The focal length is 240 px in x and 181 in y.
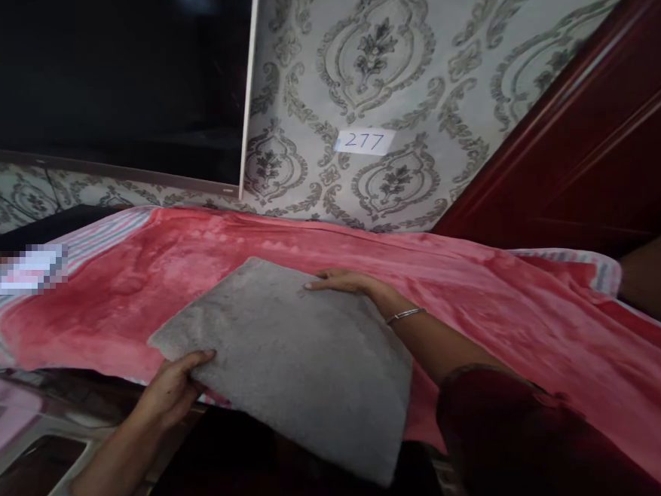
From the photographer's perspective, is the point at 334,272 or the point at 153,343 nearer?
the point at 153,343

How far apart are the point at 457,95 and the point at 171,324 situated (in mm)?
786

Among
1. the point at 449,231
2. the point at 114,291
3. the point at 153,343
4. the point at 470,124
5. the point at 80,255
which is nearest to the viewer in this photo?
the point at 153,343

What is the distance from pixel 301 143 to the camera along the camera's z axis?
2.031 feet

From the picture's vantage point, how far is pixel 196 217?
0.612m

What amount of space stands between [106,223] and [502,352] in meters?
0.976

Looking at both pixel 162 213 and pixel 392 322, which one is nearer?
pixel 392 322

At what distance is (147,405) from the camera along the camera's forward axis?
23.2 cm

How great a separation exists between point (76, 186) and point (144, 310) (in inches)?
29.58

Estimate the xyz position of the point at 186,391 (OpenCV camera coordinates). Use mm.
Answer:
(-177, 235, 275)

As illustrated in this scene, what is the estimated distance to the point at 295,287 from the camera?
0.484 m

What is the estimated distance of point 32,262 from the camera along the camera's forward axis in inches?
14.49

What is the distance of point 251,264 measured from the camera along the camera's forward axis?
49.4 centimetres

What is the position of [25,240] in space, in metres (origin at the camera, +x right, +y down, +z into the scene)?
(-0.768, -0.021, 0.433)

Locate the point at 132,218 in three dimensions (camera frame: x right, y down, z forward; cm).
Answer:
(-59.7, -11.6, 60.3)

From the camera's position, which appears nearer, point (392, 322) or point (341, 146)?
point (392, 322)

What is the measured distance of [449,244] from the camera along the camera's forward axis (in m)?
0.853

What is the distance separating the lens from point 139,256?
0.448 meters

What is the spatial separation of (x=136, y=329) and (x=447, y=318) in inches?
22.43

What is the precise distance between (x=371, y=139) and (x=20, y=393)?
107.5 cm

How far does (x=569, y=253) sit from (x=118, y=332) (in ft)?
3.942

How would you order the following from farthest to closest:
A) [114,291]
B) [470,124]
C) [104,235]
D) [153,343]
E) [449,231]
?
1. [449,231]
2. [470,124]
3. [104,235]
4. [114,291]
5. [153,343]

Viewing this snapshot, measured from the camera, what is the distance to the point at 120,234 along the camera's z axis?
0.516 metres
